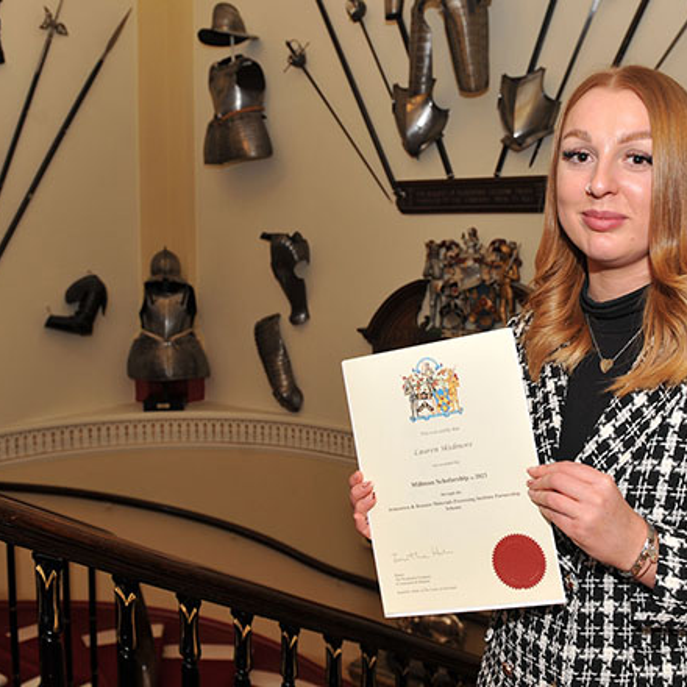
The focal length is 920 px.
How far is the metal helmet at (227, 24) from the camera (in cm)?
494.9
